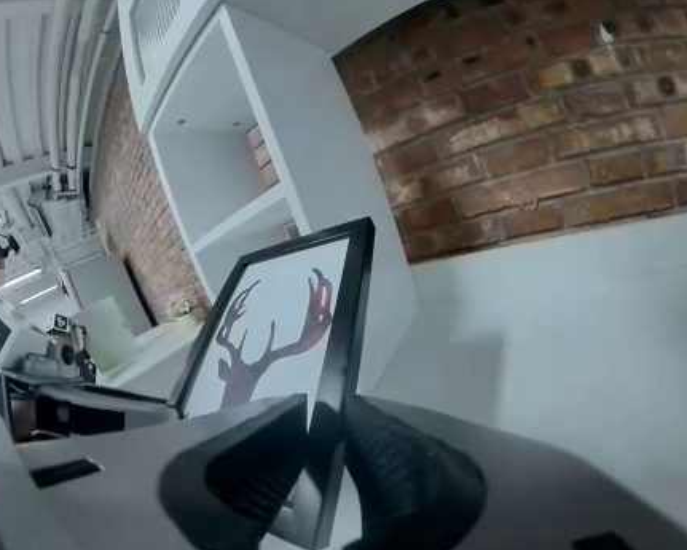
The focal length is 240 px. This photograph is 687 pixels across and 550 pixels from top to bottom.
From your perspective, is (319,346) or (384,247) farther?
(384,247)

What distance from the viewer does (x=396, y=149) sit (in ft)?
1.465

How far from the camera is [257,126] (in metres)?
0.541

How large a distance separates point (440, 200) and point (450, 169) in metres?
0.060

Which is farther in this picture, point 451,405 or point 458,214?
point 458,214

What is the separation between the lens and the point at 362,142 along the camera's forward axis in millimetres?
367

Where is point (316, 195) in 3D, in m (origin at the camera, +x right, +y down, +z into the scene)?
(-0.028, -0.084, 0.245)

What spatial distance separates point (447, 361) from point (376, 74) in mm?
523

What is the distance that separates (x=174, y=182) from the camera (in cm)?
35.8

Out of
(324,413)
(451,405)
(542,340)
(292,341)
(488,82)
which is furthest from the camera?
(488,82)

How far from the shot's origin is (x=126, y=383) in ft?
2.042

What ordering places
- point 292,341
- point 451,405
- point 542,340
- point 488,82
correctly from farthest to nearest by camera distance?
1. point 488,82
2. point 542,340
3. point 451,405
4. point 292,341

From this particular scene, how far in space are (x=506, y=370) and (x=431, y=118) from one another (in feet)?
1.399

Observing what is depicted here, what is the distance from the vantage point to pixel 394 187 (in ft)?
1.567

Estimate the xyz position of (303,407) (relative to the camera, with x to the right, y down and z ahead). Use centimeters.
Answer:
(-1.8, 6.1, 10.1)

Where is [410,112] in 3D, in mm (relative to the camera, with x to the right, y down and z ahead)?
(130, -310, 405)

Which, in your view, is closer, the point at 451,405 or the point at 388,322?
the point at 451,405

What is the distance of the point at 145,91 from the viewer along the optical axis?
0.272 metres

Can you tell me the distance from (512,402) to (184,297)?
1.292 m

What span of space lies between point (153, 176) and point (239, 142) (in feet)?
2.958

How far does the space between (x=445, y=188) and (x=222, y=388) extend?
467 mm

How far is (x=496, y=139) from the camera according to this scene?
354 mm

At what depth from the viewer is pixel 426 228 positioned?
47.8 centimetres
